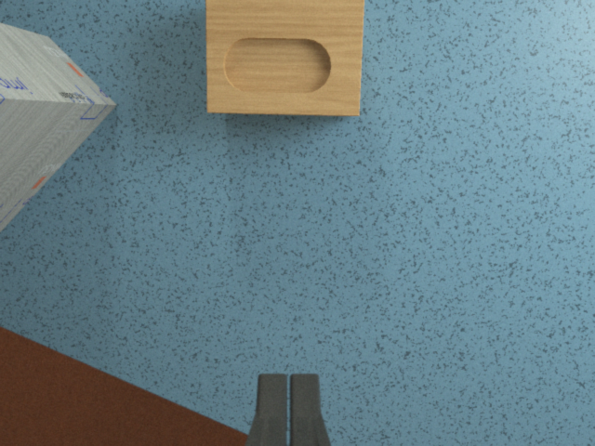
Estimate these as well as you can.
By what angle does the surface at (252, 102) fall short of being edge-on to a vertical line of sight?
90 deg
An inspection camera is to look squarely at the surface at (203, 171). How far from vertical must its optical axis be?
0 deg
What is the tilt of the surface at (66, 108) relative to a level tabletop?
90 deg
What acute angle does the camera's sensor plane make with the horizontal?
12 deg
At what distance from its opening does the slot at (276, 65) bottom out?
0.6 cm
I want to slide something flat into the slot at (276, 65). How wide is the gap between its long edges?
3.3 cm
